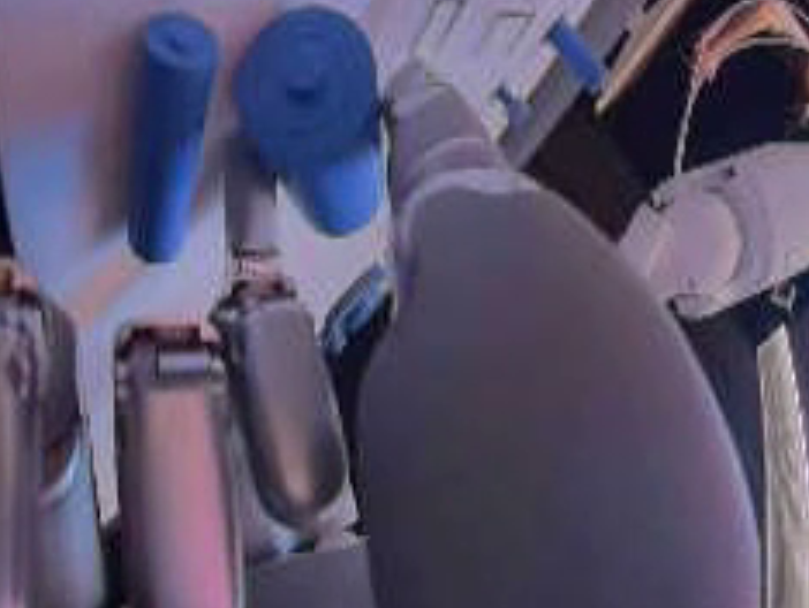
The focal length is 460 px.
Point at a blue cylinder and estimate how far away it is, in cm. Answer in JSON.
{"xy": [174, 133], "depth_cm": 8.2}
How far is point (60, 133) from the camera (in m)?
0.080
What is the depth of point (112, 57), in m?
0.079
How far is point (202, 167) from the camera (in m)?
0.125
